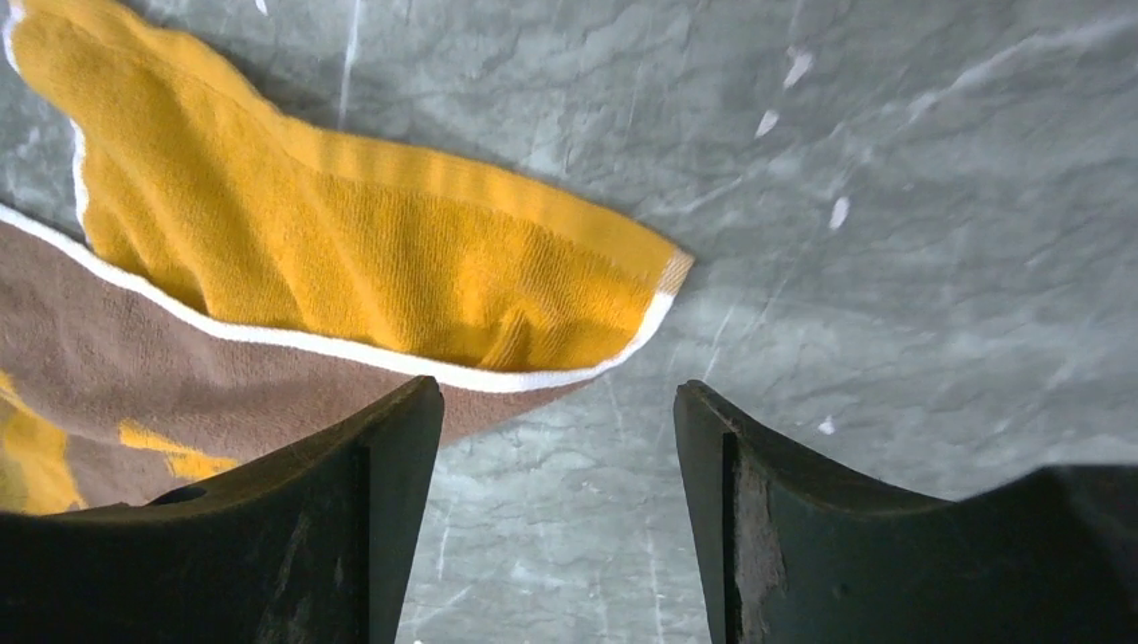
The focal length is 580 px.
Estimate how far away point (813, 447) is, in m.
0.185
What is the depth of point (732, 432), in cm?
9.9
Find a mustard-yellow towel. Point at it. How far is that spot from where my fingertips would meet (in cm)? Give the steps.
Where the fingertips would meet: at (557, 392), depth ≈ 14.9 cm
Mustard-yellow towel: at (381, 244), depth ≈ 19.1 cm
Forward = object depth − fingertip depth = 19.1 − 14.9 = 4.2 cm
Right of the fingertips ≈ -5.9 cm
Down from the fingertips ≈ -4.3 cm
Total distance = √(forward² + right² + down²) = √(4.2² + (-5.9)² + (-4.3)²) = 8.4 cm
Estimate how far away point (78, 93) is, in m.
0.194
